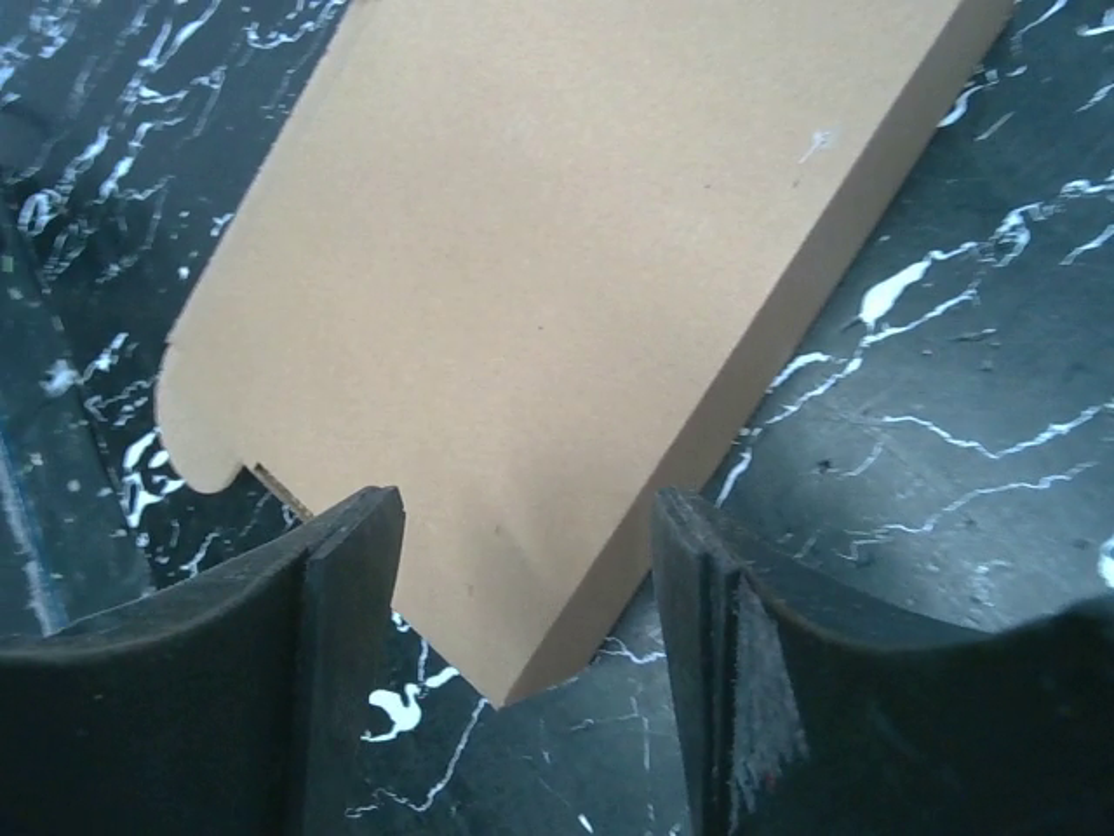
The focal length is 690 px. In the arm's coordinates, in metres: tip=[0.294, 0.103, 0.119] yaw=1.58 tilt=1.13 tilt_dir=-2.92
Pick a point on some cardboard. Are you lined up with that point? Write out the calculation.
Cardboard: at (535, 242)
Spot straight below the gripper: (588, 515)
Offset right in the image ≈ -0.014 m
Offset up in the image ≈ 0.081 m
Image right, in the arm's axes = (cos(yaw), sin(yaw)) = (cos(1.58), sin(1.58)) = (-0.009, 1.000)
Image up, in the arm's axes = (-sin(yaw), cos(yaw)) = (-1.000, -0.009)
Move = offset right × image right + offset up × image up = -0.014 × (-0.009, 1.000) + 0.081 × (-1.000, -0.009) = (-0.081, -0.015) m
New position = tip + move = (0.294, 0.103) + (-0.081, -0.015) = (0.213, 0.088) m
Distance to move = √((-0.081)² + (-0.015)²) = 0.082 m
Lined up (within 0.02 m)? 0.082 ≥ 0.02, so no
